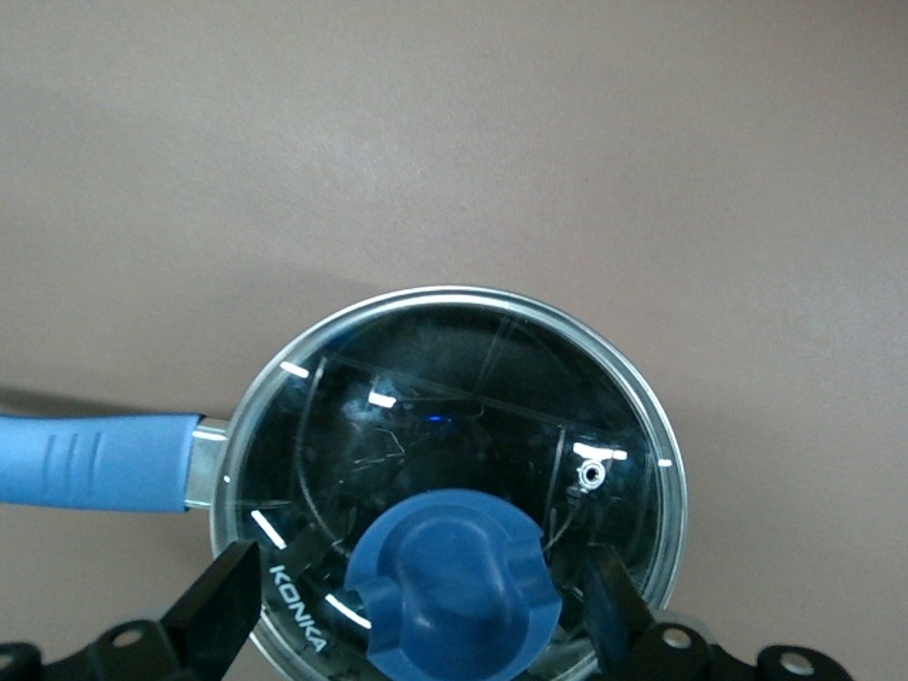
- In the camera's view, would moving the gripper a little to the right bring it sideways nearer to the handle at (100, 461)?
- no
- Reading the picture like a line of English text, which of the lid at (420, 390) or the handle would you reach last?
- the lid
